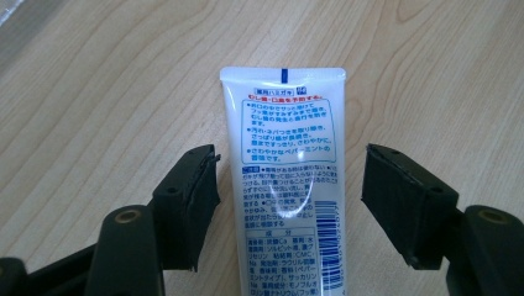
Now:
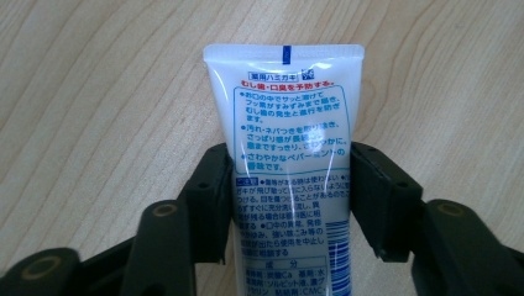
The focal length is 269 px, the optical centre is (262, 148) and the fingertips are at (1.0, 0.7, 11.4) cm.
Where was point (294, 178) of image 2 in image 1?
[290, 167]
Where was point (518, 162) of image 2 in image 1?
[485, 171]
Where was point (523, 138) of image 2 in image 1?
[488, 151]
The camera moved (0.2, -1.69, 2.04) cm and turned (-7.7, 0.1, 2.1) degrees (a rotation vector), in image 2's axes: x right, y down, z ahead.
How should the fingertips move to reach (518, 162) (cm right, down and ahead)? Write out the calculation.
Match in image 1: (485, 171)
Lens distortion: small
Corrected for the turn = (485, 171) rotated by (7.7, -0.1, -2.1) degrees = (484, 127)
Disparity in y = 127 - 162 = -35 px
Pixels from centre = 127 - 148 = -21 px
Depth = (focal length · move down - pixels from centre · move ahead) / disparity = (269 · (-1.69) - (-21) · 2.04) / (-35) = (-454.61 - (-42.84)) / (-35) = -411.77 / (-35) = 11.8 cm
Right of the camera = (x - centre x) · depth / focal length = (518 - 262) · 11.8 / 269 = 11.2 cm
Down from the camera = (y - centre y) · depth / focal length = (162 - 148) · 11.8 / 269 = 0.6 cm
Offset = (right, down, depth) - fingertips = (11.2, 0.6, 11.8) - (1.0, 0.7, 11.4) = (10.2, -0.1, 0.4) cm
Between the fingers? no
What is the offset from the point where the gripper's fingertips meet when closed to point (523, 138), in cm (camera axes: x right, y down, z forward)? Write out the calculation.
Match in image 1: (488, 151)
Lens distortion: small
Corrected for the turn = (488, 151) rotated by (7.7, -0.1, -2.1) degrees = (489, 106)
Disparity in x = 489 - 523 = -34 px
Pixels from centre = 489 - 262 = 227 px
Depth = (focal length · move right - pixels from centre · move ahead) / disparity = (269 · 0.2 - 227 · 2.04) / (-34) = (53.8 - 463.08) / (-34) = -409.28 / (-34) = 12.0 cm
Right of the camera ≈ 11.8 cm
Down from the camera ≈ -0.4 cm
Offset = (right, down, depth) - fingertips = (11.8, -0.4, 12.0) - (1.0, 0.7, 11.4) = (10.8, -1.1, 0.6) cm
Between the fingers? no
